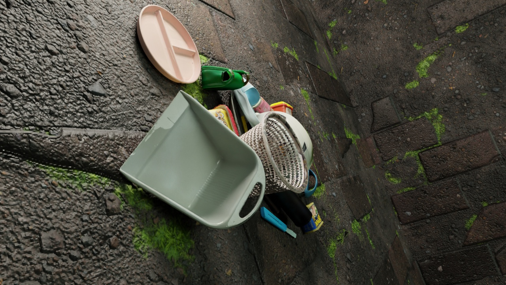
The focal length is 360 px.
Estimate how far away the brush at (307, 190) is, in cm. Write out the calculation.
Opposite edges: (311, 169), (305, 197)
True size across the view ≈ 10.9 cm
Size in the image = √((311 − 305)² + (197 − 169)²) = 29 px
Depth = focal length × true size ÷ size in the image = 360 × 10.9 ÷ 29 = 135.3 cm
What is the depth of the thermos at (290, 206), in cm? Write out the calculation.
Opposite edges: (275, 192), (301, 227)
True size across the view ≈ 13.7 cm
Size in the image = √((301 − 275)² + (227 − 192)²) = 44 px
Depth = focal length × true size ÷ size in the image = 360 × 13.7 ÷ 44 = 112.1 cm
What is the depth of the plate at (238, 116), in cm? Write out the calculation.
Opposite edges: (230, 93), (244, 132)
True size across the view ≈ 13.0 cm
Size in the image = √((244 − 230)² + (132 − 93)²) = 41 px
Depth = focal length × true size ÷ size in the image = 360 × 13.0 ÷ 41 = 114.1 cm
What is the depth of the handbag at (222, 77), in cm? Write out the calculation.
Opposite edges: (201, 76), (248, 80)
True size across the view ≈ 14.3 cm
Size in the image = √((248 − 201)² + (80 − 76)²) = 47 px
Depth = focal length × true size ÷ size in the image = 360 × 14.3 ÷ 47 = 109.5 cm
